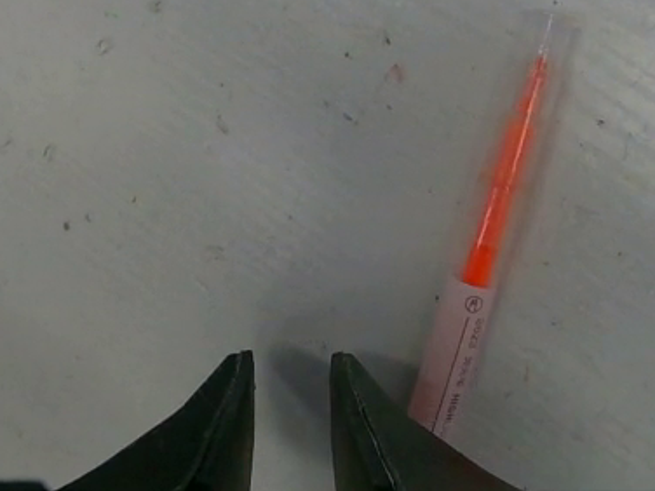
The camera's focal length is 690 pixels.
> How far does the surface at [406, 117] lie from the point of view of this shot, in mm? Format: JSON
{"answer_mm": 142}
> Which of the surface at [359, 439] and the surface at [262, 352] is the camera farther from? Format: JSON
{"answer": "surface at [262, 352]"}
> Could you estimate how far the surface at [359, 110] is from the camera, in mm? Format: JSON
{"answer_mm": 144}
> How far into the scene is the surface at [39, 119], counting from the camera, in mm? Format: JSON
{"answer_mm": 163}
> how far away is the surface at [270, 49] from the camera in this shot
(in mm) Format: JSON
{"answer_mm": 146}
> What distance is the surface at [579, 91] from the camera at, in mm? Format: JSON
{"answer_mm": 133}
